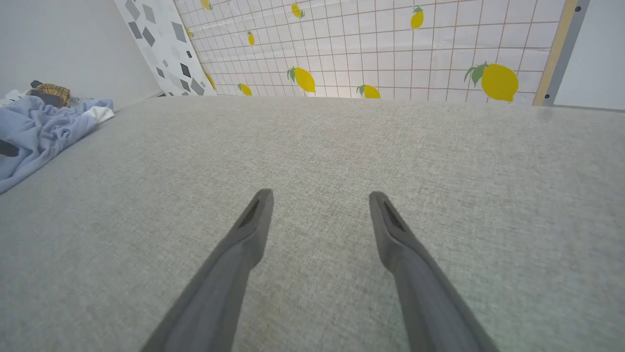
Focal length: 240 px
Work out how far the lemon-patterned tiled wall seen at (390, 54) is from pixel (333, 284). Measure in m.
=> Straight line: 0.728 m.
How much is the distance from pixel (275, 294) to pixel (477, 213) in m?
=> That's roughly 0.107 m.
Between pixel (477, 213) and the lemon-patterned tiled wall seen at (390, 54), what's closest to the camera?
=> pixel (477, 213)
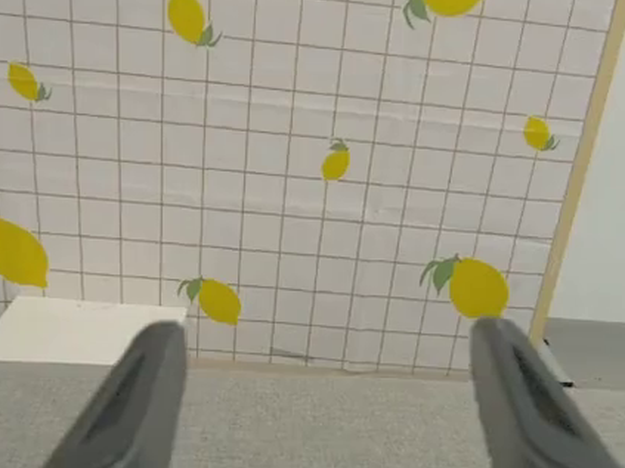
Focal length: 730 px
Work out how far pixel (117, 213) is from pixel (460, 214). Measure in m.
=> Straight line: 0.424 m.
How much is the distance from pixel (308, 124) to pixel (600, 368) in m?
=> That's roughly 0.705 m.
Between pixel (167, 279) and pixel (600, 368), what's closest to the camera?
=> pixel (167, 279)
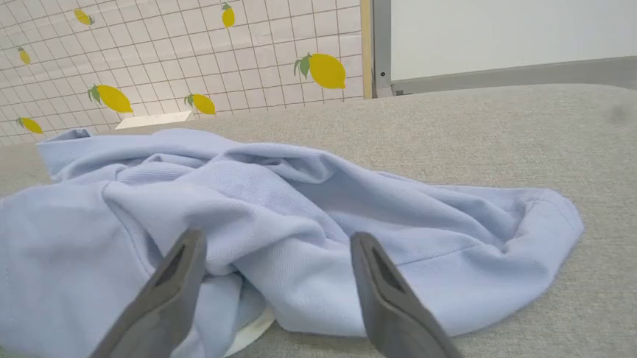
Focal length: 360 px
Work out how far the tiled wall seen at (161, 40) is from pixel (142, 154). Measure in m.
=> Straight line: 0.763 m.
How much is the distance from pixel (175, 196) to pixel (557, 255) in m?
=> That's roughly 0.205 m.
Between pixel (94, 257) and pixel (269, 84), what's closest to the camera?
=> pixel (94, 257)
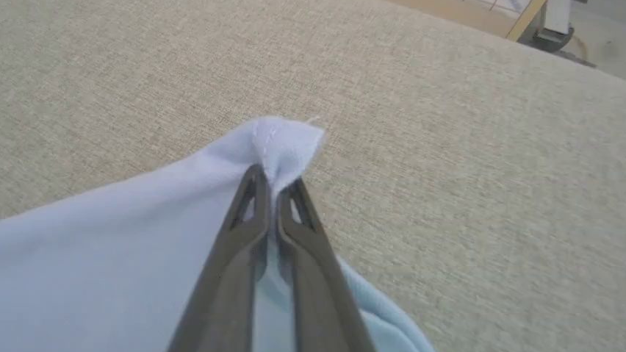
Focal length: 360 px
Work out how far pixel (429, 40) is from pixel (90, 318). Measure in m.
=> Straight line: 0.214 m.
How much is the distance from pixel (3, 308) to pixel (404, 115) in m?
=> That's roughly 0.182 m.
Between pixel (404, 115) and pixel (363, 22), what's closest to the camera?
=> pixel (404, 115)
